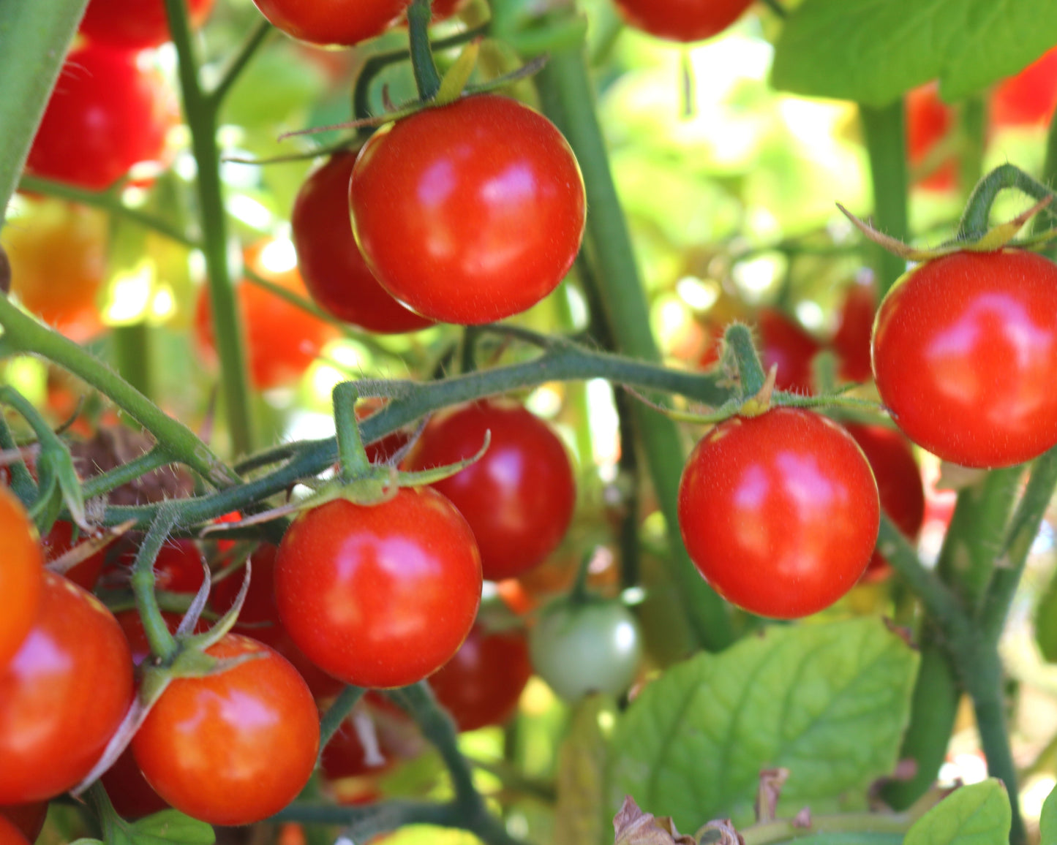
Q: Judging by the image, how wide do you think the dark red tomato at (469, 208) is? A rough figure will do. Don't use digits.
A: Three centimetres
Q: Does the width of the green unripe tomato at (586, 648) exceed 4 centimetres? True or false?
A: False
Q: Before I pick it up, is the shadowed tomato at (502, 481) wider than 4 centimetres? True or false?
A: False
